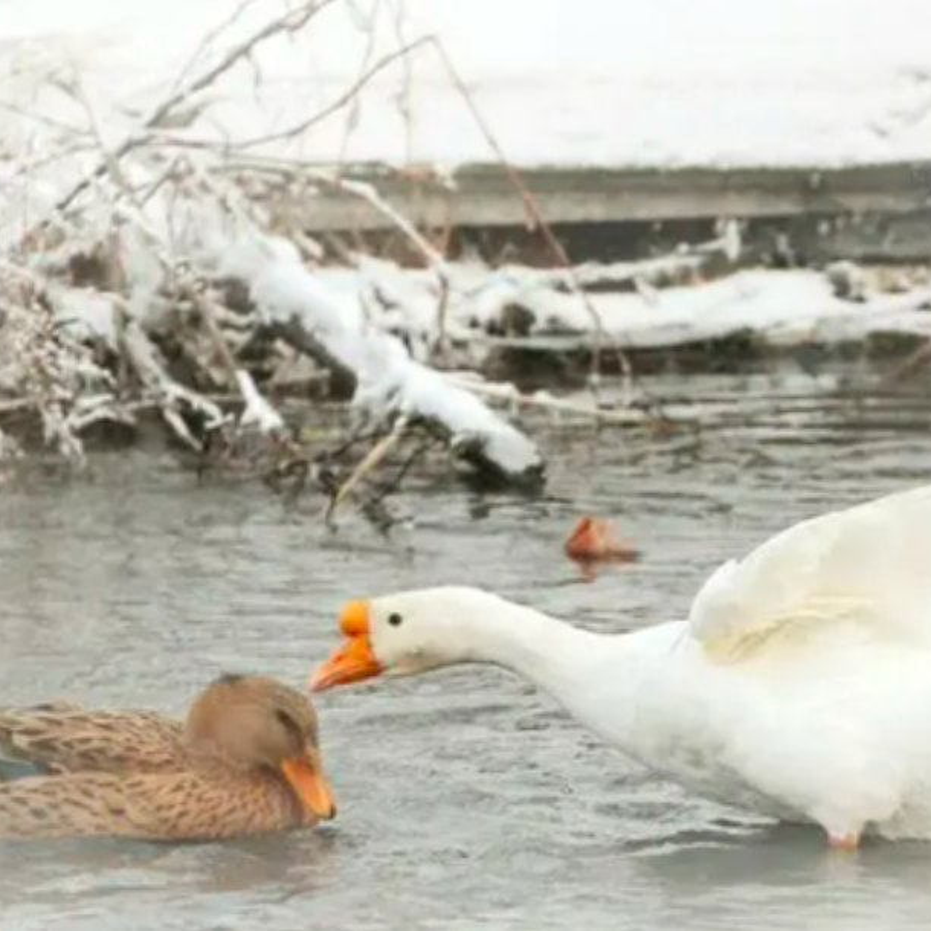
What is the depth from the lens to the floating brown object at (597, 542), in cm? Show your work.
Edge pixels: (565, 554), (637, 550)
Physical size parallel to the image plane ≈ 23.3 cm
Size in pixels = √((637 − 565)² + (554 − 550)²) = 72 px
Focal length ≈ 3460 px
Distance from the camera = focal length × physical size ÷ size in pixels = 3460 × 23.3 ÷ 72 = 1119.7 cm
